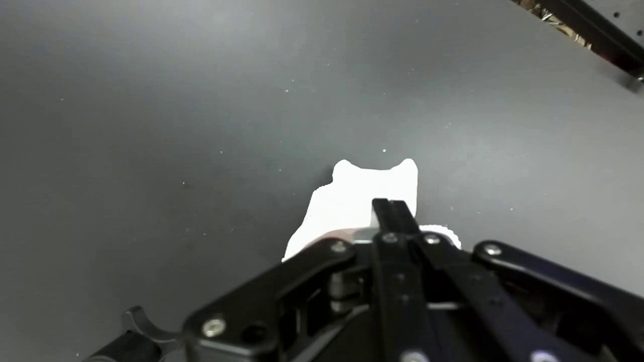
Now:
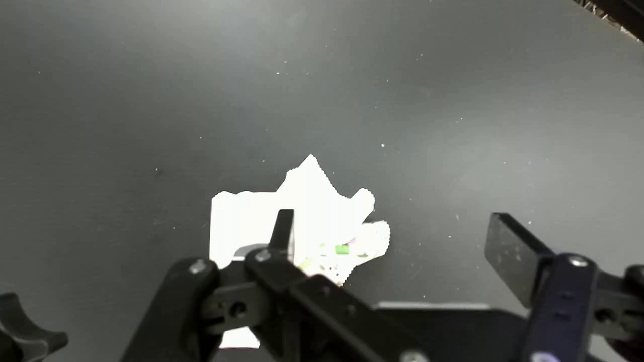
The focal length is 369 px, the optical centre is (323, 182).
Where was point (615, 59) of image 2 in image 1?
[576, 63]
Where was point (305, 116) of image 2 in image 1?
[314, 127]
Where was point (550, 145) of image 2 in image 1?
[525, 140]
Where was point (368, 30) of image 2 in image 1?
[365, 47]
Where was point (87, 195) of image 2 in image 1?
[120, 211]
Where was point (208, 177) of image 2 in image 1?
[231, 187]
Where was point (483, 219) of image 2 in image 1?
[473, 207]
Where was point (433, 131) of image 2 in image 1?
[427, 134]
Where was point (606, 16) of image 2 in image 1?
[567, 25]
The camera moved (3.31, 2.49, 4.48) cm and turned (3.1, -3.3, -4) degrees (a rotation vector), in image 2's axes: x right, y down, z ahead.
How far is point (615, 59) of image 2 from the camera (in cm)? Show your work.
Same point in image 1: (576, 63)
Lens distortion: small
Corrected for the turn = (576, 63) rotated by (-3.1, 3.3, 4) degrees = (612, 99)
Parallax in y = 99 − 59 = 40 px
Pixels from centre = 99 − 182 = -83 px
Depth = (focal length × move down − pixels from centre × move ahead) / parallax = (369 × 2.49 − (-83) × 4.48) / 40 = (918.81 − (-371.84)) / 40 = 1290.65 / 40 = 32.3 cm
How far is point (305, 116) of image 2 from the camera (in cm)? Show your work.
Same point in image 1: (314, 127)
Lens distortion: small
Corrected for the turn = (314, 127) rotated by (-3.1, 3.3, 4) degrees = (338, 147)
Parallax in x = 338 − 305 = 33 px
Pixels from centre = 338 − 323 = 15 px
Depth = (focal length × move right − pixels from centre × move ahead) / parallax = (369 × 3.31 − 15 × 4.48) / 33 = (1221.39 − 67.2) / 33 = 1154.19 / 33 = 35.0 cm
